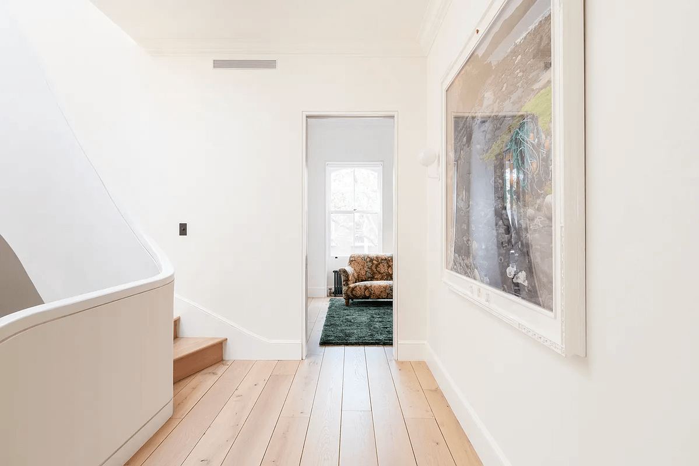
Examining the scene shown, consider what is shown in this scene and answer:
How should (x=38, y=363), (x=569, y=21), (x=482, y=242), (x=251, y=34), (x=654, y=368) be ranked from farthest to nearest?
(x=251, y=34), (x=482, y=242), (x=38, y=363), (x=569, y=21), (x=654, y=368)

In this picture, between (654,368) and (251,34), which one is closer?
(654,368)

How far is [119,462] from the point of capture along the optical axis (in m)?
1.78

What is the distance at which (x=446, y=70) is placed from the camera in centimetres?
254

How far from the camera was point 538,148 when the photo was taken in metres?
1.25

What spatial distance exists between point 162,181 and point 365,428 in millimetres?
2542

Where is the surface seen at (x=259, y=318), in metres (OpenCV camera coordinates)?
(-0.76, 0.73, 3.37)

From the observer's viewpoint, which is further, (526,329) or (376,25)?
(376,25)

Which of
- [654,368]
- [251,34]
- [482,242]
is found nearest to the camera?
[654,368]

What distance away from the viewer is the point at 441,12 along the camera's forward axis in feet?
8.75

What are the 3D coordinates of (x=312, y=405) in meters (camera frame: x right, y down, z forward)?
(-0.23, 1.08, 2.48)

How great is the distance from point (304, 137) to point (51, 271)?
6.73 ft

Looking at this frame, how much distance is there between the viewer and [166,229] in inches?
132

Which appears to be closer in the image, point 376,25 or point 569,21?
point 569,21

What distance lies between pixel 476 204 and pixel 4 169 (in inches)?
116

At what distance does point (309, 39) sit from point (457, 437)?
9.98ft

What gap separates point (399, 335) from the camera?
3371 millimetres

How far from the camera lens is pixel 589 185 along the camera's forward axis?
1.05m

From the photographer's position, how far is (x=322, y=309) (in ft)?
17.9

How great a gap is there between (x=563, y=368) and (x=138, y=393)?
1.88m

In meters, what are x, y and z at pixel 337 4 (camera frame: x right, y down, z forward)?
(-0.08, -1.59, 2.76)

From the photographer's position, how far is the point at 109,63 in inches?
133

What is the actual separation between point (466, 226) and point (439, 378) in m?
1.24
